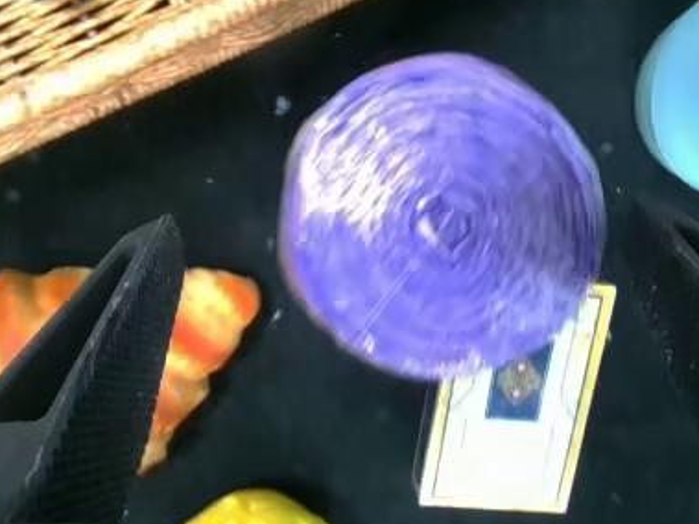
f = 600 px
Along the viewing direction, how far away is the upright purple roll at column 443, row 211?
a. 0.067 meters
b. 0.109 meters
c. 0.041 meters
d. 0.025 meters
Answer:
b
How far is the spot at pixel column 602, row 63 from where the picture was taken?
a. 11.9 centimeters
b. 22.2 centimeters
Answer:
b
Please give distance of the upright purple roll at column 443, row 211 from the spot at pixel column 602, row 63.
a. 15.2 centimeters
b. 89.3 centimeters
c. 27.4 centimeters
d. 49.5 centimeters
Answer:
a
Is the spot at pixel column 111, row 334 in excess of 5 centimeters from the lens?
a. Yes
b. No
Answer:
a
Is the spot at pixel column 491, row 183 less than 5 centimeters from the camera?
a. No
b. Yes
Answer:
a
